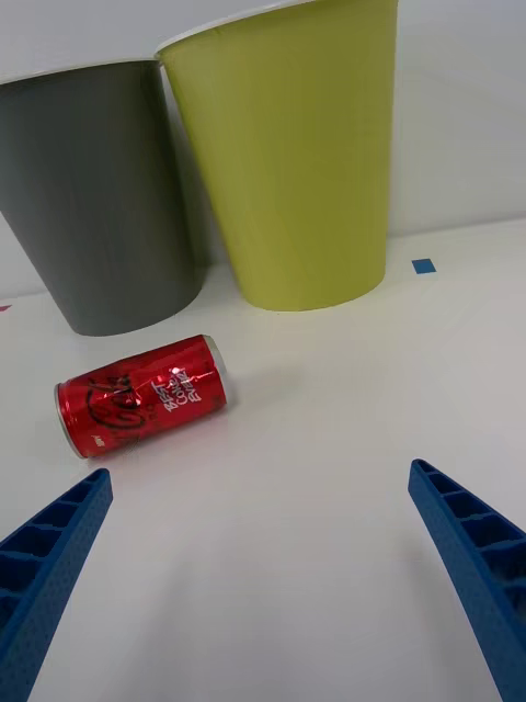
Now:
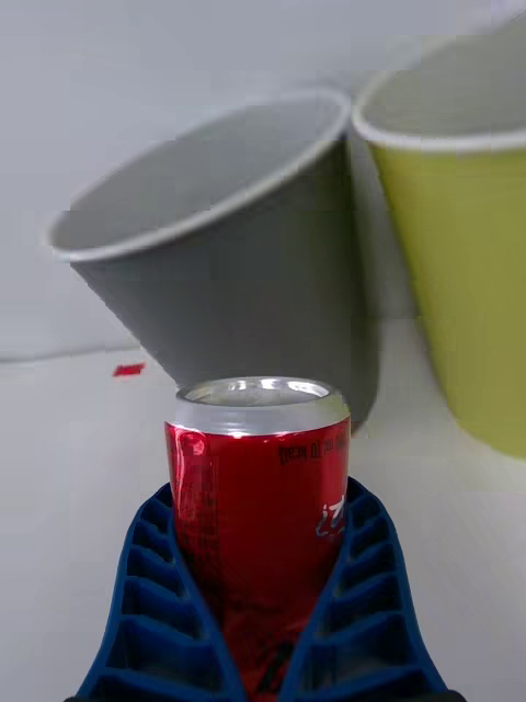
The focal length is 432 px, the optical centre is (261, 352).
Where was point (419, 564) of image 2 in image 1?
hidden
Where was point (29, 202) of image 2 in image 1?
out of view
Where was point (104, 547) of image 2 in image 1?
out of view
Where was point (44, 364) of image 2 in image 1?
out of view
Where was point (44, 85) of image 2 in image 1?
out of view
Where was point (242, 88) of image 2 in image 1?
[93, 48]
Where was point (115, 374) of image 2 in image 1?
out of view
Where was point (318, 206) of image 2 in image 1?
[120, 85]
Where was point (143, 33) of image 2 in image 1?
out of view
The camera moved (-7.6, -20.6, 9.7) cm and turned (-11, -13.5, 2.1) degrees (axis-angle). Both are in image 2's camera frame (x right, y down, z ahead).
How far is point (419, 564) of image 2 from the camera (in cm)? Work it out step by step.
Match in image 1: hidden, so can't triangulate
Depth ≈ 27.7 cm
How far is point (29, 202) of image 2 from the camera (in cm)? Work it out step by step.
Match in image 1: out of view, so can't triangulate
Depth ≈ 43.5 cm
